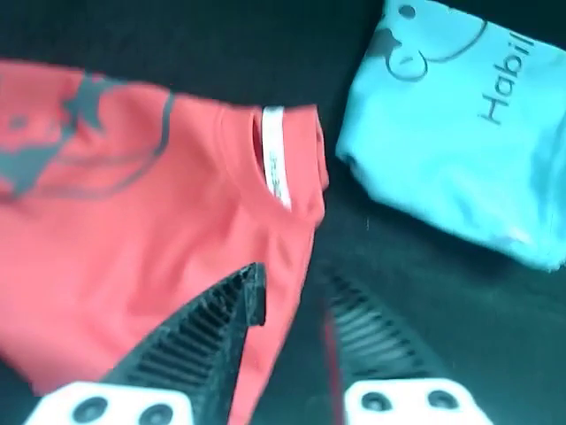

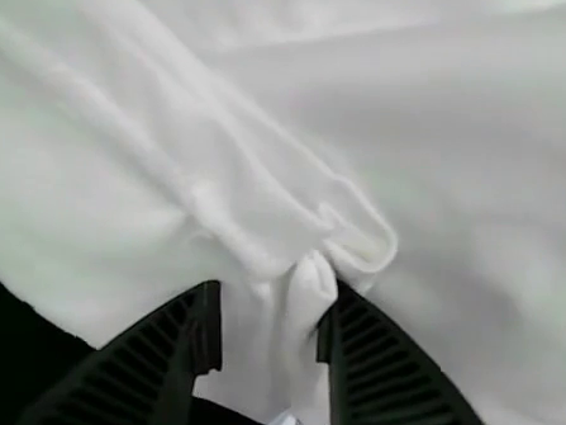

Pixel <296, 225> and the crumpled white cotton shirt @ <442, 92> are 45 millimetres apart.
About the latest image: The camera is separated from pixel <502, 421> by 161 millimetres.
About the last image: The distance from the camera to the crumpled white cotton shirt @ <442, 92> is 128 millimetres.
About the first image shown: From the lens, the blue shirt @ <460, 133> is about 258 millimetres away.
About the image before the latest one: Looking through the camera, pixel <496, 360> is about 264 millimetres away.
